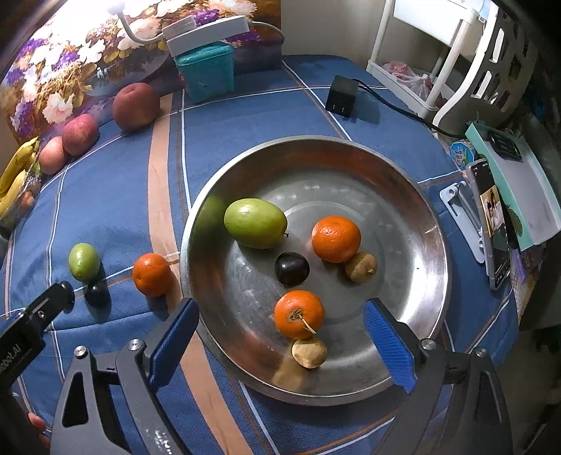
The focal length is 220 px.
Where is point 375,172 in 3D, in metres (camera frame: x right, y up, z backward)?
(0.099, 0.071, -0.198)

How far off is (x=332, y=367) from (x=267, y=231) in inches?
4.75

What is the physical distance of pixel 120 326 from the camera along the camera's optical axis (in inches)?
5.93

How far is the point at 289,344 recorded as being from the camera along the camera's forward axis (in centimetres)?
15.7

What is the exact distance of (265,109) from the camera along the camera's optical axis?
255 millimetres

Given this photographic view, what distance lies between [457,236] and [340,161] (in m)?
0.176

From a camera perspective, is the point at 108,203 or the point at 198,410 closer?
the point at 198,410

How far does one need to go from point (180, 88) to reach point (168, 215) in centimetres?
27.2

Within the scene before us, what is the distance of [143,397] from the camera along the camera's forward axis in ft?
0.133

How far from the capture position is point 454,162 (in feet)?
0.820

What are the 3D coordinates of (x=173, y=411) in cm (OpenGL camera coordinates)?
(-9.4, -15.1, -12.7)

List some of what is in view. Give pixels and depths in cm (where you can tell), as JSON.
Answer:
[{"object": "dark plum", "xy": [292, 268], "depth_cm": 16.0}, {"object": "phone", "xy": [491, 224]}, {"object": "black charger", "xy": [342, 96], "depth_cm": 23.1}, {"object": "orange", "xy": [335, 239], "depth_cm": 15.6}, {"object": "pale brown fruit", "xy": [309, 351], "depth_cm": 13.8}, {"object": "green fruit", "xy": [255, 223], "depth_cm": 15.5}]

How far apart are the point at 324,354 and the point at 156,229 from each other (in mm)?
186

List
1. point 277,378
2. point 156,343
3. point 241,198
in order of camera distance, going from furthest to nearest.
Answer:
point 241,198 > point 277,378 > point 156,343

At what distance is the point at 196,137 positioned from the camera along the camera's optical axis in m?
0.229

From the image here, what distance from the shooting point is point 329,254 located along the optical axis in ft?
0.526

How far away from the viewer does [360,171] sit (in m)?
0.205

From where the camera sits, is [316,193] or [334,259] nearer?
[334,259]
